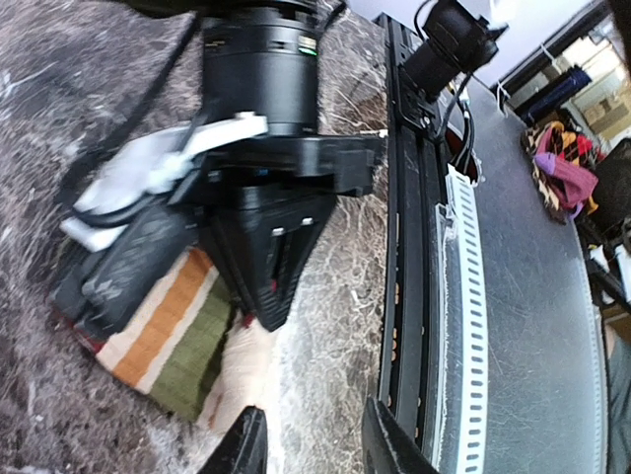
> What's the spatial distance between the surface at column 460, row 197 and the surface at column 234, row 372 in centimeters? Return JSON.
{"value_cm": 30.2}
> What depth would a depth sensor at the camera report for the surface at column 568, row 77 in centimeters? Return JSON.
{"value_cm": 50.4}
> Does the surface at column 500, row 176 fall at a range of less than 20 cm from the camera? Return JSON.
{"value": false}
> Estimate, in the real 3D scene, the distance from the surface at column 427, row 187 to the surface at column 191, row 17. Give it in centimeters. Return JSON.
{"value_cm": 30.0}
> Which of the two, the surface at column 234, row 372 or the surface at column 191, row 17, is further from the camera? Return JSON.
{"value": "surface at column 191, row 17"}
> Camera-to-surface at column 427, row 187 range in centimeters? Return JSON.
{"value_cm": 33.0}
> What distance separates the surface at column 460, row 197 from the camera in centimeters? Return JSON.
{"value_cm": 34.8}
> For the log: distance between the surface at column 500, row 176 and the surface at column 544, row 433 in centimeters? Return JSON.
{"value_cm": 34.4}
